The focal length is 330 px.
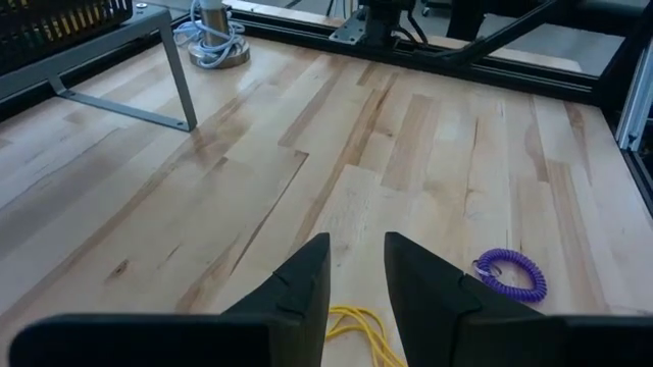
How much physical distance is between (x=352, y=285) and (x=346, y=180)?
0.123 meters

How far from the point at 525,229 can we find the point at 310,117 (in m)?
0.278

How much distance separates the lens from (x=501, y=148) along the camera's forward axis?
0.407m

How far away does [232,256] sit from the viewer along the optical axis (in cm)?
27.7

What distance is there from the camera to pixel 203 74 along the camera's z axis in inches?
19.82

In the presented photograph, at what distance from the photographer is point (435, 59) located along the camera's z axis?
0.541 metres

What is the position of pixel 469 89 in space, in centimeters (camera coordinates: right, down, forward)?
(22.1, -15.4, 51.6)

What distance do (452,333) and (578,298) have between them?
27.6cm

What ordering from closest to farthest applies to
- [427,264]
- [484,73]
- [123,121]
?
[427,264], [123,121], [484,73]

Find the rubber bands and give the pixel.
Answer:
(356,331)

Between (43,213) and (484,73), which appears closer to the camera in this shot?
(43,213)

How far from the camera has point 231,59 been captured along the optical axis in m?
0.522

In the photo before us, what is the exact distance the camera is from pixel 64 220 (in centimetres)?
29.5

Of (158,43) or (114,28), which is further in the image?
(158,43)

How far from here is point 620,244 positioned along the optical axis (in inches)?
12.09

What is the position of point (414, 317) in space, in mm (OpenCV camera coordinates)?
(21, 32, 80)

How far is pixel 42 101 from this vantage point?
42.9 centimetres

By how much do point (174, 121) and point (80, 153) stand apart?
4.15 inches
